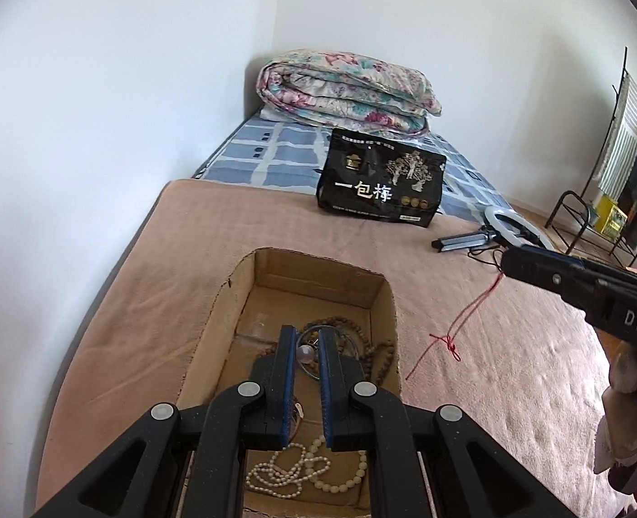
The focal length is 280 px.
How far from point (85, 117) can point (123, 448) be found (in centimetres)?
35.6

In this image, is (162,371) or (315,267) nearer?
(162,371)

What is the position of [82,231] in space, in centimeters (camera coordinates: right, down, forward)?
(-29.3, -3.7, 25.6)

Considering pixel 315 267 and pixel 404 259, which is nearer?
pixel 315 267

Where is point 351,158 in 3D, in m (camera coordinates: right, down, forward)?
(0.058, -0.174, 0.463)

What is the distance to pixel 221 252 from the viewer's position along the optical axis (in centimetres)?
38.7

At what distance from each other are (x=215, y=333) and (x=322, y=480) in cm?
17.1

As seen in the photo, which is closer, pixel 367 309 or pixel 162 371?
pixel 162 371

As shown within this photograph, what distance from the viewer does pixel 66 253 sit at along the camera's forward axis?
228 mm

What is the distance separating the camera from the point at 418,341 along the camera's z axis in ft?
1.091

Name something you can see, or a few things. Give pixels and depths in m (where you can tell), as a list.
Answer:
- small pale bead [306,351]: 0.277 m
- brown bead necklaces [366,345]
- cardboard box [383,304]: 0.309 m
- white pearl strands [291,474]

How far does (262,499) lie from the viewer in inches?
6.45

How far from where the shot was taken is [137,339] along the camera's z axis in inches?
10.15

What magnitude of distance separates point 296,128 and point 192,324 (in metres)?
0.870

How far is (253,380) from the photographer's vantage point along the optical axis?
3.36 inches

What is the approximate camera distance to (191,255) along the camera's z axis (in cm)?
37.2

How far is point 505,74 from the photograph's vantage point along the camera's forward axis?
1.159 meters

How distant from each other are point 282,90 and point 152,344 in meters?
0.962
